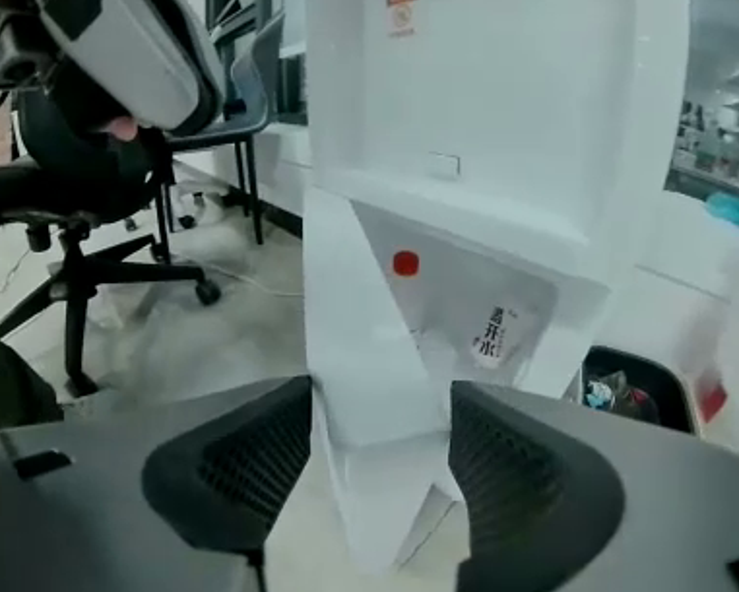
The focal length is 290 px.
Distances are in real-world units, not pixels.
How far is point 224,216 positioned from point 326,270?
4.471 feet

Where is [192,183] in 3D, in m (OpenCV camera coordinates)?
(-0.953, -0.566, 1.359)

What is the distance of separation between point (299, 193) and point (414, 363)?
3.190 ft

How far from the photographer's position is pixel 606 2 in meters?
0.079

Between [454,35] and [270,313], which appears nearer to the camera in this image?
[454,35]

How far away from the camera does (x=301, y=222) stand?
3.360ft

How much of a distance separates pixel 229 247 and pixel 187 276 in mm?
334

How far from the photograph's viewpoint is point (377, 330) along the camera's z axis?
116 mm

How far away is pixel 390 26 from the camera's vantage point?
0.179m

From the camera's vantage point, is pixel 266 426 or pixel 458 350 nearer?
pixel 266 426

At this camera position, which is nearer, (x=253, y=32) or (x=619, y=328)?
(x=619, y=328)

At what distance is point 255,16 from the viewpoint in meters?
1.102

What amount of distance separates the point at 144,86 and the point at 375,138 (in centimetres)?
21.1

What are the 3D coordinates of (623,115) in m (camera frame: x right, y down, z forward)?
(0.130, -0.086, 0.099)

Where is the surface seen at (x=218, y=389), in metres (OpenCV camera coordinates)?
(-0.300, 0.193, 0.557)

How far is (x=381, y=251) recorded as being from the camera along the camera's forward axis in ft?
1.217

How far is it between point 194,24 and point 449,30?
6.64 inches

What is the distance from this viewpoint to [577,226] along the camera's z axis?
0.149m

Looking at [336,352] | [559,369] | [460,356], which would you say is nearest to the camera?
[336,352]

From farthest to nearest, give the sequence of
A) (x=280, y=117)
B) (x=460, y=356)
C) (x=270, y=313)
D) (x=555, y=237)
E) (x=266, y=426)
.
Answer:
(x=280, y=117) > (x=270, y=313) > (x=460, y=356) > (x=555, y=237) > (x=266, y=426)

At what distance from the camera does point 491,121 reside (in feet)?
0.549

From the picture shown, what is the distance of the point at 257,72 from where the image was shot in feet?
2.220

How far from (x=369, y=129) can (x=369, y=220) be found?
123mm
